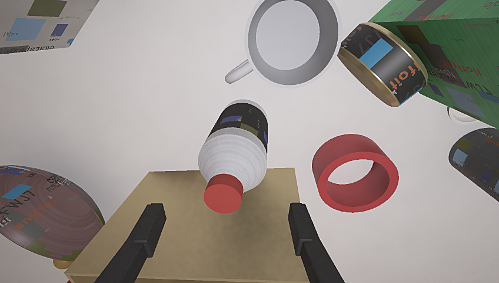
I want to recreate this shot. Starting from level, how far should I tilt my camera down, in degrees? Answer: 62 degrees
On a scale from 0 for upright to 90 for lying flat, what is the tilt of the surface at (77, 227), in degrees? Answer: 57 degrees
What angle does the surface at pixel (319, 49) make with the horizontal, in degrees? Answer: 85 degrees
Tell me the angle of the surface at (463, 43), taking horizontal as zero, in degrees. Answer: 90 degrees
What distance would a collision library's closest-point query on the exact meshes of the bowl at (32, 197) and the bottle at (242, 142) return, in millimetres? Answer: 226 mm
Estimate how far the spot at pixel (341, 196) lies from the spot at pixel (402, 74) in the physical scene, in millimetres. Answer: 189 mm
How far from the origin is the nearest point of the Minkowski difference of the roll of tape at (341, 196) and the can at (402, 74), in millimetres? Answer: 57 mm
